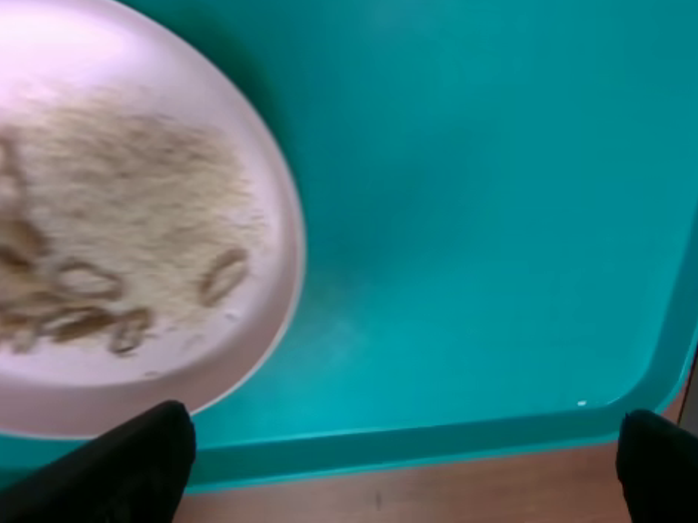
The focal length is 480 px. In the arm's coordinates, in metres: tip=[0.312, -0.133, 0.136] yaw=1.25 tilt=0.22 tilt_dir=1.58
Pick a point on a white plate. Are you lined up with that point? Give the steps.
White plate: pixel (36, 43)
Going straight down, the gripper lands at: (343, 217)
Error right in the picture ≈ -0.106 m
Error up in the picture ≈ 0.073 m
Picture right, in the arm's axes = (cos(yaw), sin(yaw)) = (cos(1.25), sin(1.25)) = (0.315, 0.949)
Picture up, in the arm's axes = (-sin(yaw), cos(yaw)) = (-0.949, 0.315)
Move = error right × picture right + error up × picture up = -0.106 × (0.315, 0.949) + 0.073 × (-0.949, 0.315) = (-0.103, -0.078) m
Target = tip + move = (0.312, -0.133) + (-0.103, -0.078) = (0.209, -0.211) m
Distance to move = √((-0.103)² + (-0.078)²) = 0.129 m
Lined up (within 0.02 m)? 0.129 ≥ 0.02, so no
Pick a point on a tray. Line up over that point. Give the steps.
Tray: pixel (519, 129)
Going straight down, the gripper lands at: (343, 217)
Error right in the picture ≈ 0.082 m
Error up in the picture ≈ 0.039 m
Picture right, in the arm's axes = (cos(yaw), sin(yaw)) = (cos(1.25), sin(1.25)) = (0.315, 0.949)
Picture up, in the arm's axes = (-sin(yaw), cos(yaw)) = (-0.949, 0.315)
Move = error right × picture right + error up × picture up = 0.082 × (0.315, 0.949) + 0.039 × (-0.949, 0.315) = (-0.011, 0.090) m
Target = tip + move = (0.312, -0.133) + (-0.011, 0.090) = (0.301, -0.043) m
Distance to move = √((-0.011)² + 0.090²) = 0.091 m
Lined up before moving (within 0.02 m)? 0.091 ≥ 0.02, so no
